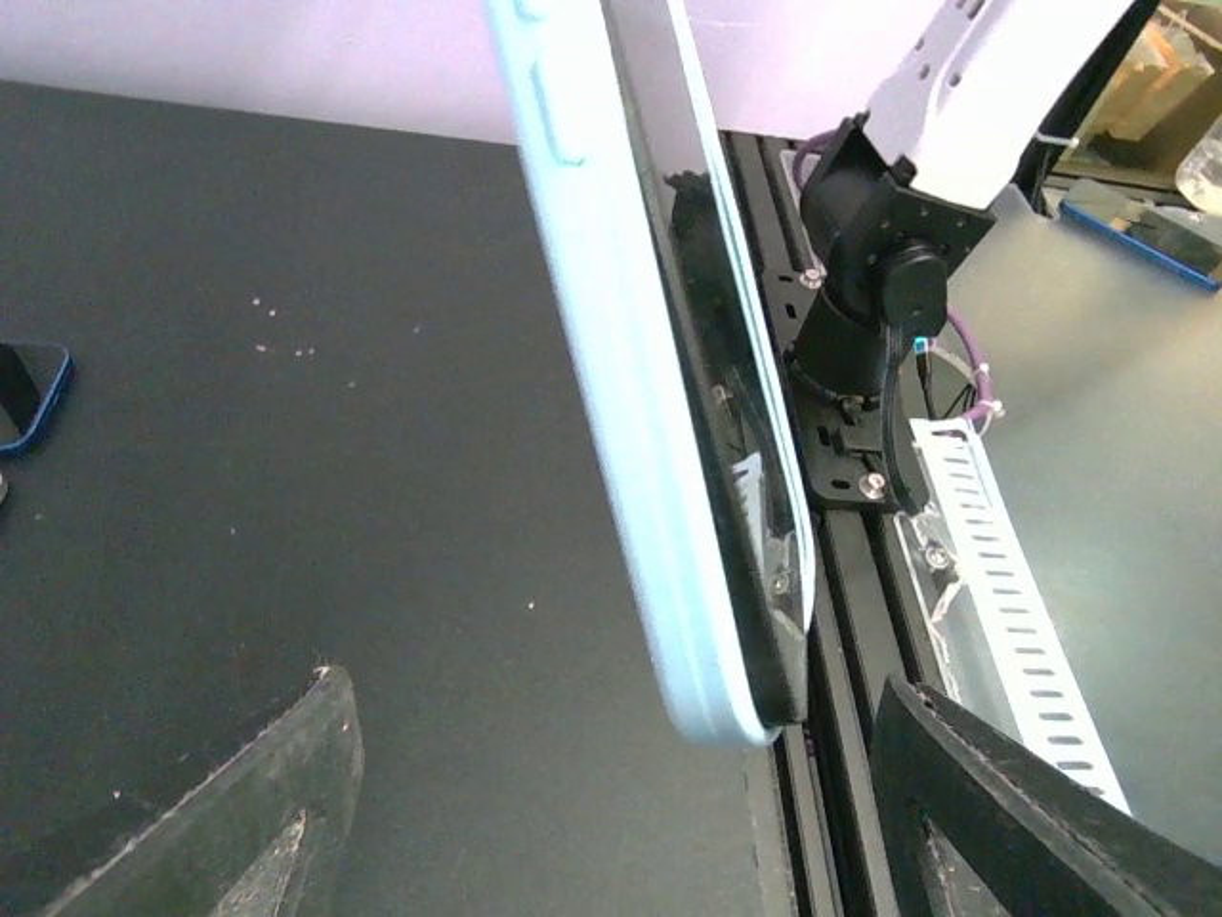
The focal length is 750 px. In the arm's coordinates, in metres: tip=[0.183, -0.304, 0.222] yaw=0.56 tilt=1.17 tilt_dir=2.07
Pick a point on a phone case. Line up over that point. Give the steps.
Phone case: pixel (631, 381)
Going straight down, the gripper lands: below the image
Gap right in the image: about -0.003 m
Gap up in the image: about 0.031 m
Image right, in the arm's axes = (cos(yaw), sin(yaw)) = (cos(0.56), sin(0.56)) = (0.847, 0.531)
Image up, in the arm's axes = (-sin(yaw), cos(yaw)) = (-0.531, 0.847)
Move = gap right * image right + gap up * image up = -0.003 * (0.847, 0.531) + 0.031 * (-0.531, 0.847) = (-0.019, 0.025) m
Target = tip + move = (0.183, -0.304) + (-0.019, 0.025) = (0.164, -0.279) m
Distance to move = sqrt((-0.019)^2 + 0.025^2) = 0.031 m
Lined up before moving (within 0.02 m)? 0.031 >= 0.02, so no
